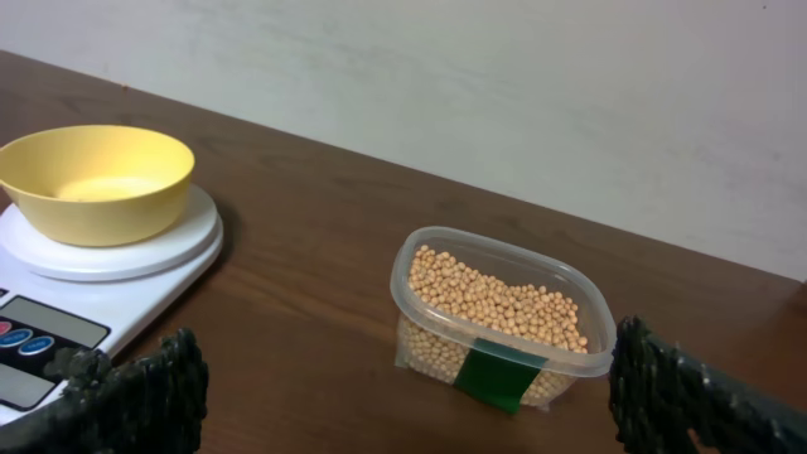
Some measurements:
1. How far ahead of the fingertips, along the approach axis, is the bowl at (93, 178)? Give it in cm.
24 centimetres
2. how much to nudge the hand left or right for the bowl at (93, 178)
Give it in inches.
Left by 10 inches
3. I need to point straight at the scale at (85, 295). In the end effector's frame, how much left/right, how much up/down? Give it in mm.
Left by 207 millimetres and down by 82 millimetres
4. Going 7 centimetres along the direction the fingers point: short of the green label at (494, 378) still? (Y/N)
Y
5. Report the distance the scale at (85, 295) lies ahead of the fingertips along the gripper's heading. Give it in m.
0.15 metres
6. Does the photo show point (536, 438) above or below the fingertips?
Below
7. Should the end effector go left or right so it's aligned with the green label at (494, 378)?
Right
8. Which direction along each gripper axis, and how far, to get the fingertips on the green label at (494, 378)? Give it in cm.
Right by 6 centimetres, down by 14 centimetres and forward by 14 centimetres
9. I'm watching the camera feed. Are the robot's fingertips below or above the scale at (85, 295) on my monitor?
Below
